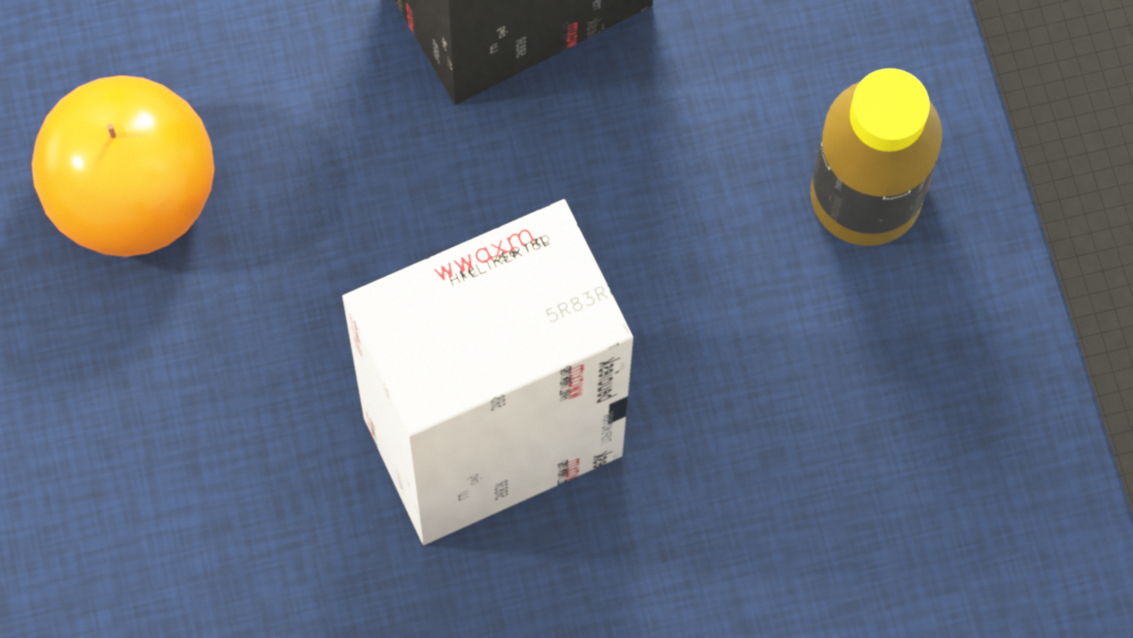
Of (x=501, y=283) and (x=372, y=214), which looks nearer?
(x=501, y=283)

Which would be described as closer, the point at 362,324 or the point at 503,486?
the point at 362,324

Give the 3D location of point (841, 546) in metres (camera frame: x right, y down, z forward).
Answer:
(0.113, 0.093, 1.326)

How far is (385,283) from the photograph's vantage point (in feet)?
3.909

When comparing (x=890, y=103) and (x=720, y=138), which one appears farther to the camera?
(x=720, y=138)

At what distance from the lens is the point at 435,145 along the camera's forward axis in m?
1.380

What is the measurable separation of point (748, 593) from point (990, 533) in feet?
0.338

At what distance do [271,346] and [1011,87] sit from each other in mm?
991

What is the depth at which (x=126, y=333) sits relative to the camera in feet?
4.436

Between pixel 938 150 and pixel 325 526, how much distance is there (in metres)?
0.293

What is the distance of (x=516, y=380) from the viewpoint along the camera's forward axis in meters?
1.180

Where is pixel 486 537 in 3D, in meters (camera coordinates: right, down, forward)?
(-0.033, 0.089, 1.326)

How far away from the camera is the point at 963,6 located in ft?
4.602

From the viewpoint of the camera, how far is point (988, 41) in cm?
223.8

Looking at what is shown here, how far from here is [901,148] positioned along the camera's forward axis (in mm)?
1287

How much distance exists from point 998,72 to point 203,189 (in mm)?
1013

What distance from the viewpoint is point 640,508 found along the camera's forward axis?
133.0 cm
